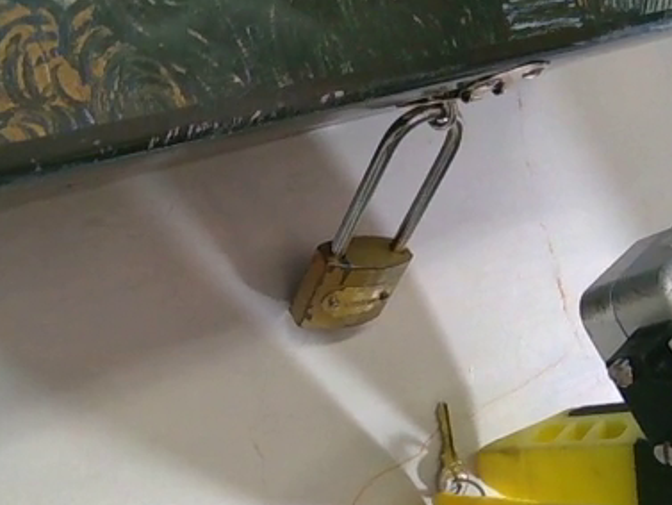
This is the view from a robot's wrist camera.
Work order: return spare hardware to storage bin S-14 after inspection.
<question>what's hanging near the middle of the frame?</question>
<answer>a padlock</answer>
<question>Can you see whether the small brass padlock at [350, 286] or pixel [22, 443] is farther from the camera?</question>
<answer>The small brass padlock at [350, 286] lies farther out.</answer>
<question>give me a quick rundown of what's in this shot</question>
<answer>A brass padlock hangs from a metal hasp on a dark patterned object over a white surface, with a key and part of a yellow and black gripper at the lower right.</answer>
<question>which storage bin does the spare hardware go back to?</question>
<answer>bin S-14</answer>
<question>Estimate depth: the key at [444, 434]. Give it in inches.</question>
<answer>I'd say 9.4 inches.</answer>
<question>checking depth order, pixel [216, 473] or pixel [252, 61] nearer the camera?</question>
<answer>Pixel [252, 61], I think.</answer>
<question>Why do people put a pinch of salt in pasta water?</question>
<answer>It seasons the pasta as it cooks.</answer>
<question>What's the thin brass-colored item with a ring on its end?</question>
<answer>It's a key on a small metal ring.</answer>
